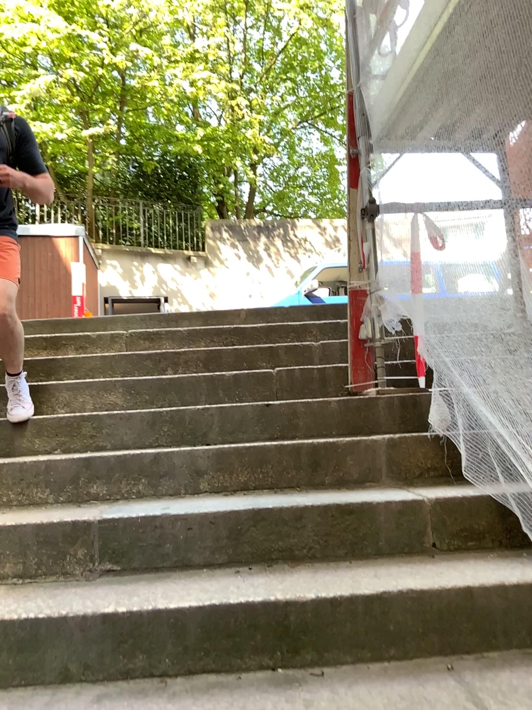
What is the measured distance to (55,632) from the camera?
56.6 inches

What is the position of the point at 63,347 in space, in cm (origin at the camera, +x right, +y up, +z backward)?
(-114, 4, -332)

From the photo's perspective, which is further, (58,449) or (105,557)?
(58,449)

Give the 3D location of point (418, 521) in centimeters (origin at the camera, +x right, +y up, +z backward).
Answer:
(46, -52, -182)

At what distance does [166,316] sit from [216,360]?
2.79ft

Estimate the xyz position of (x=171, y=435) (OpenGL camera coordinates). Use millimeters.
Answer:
(-391, -338, -2436)

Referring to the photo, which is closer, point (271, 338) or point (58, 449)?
point (58, 449)

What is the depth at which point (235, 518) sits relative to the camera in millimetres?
1817

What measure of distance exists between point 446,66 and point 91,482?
1.88 m

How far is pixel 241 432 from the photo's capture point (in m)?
2.47

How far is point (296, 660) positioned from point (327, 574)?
0.78 ft

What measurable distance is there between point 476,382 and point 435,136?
0.88 meters

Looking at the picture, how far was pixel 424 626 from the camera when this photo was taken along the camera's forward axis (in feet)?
4.82

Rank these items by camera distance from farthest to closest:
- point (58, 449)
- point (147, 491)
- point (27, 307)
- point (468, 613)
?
point (27, 307), point (58, 449), point (147, 491), point (468, 613)

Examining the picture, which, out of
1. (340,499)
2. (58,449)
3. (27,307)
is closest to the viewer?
(340,499)

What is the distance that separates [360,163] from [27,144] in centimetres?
154

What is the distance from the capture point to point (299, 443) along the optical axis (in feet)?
7.45

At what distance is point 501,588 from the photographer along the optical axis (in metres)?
1.48

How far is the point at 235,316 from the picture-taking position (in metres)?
3.90

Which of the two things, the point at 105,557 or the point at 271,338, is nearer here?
the point at 105,557

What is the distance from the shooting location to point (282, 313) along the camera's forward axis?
3879mm

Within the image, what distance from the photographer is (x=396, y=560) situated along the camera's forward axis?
1.73 meters

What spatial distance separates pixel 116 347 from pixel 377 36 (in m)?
2.07
